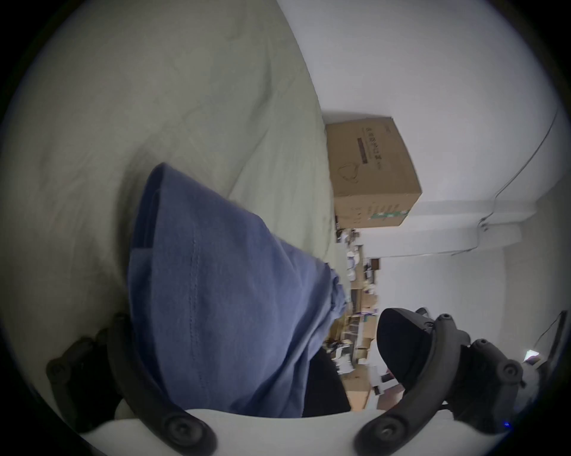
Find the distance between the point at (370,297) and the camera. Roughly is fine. 2.8 meters
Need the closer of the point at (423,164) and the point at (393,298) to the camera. the point at (423,164)
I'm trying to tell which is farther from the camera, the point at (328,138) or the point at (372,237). the point at (372,237)
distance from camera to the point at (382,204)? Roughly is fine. 0.8 meters
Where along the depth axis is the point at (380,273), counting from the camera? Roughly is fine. 3.2 meters
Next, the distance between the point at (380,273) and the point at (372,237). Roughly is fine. 0.8 meters
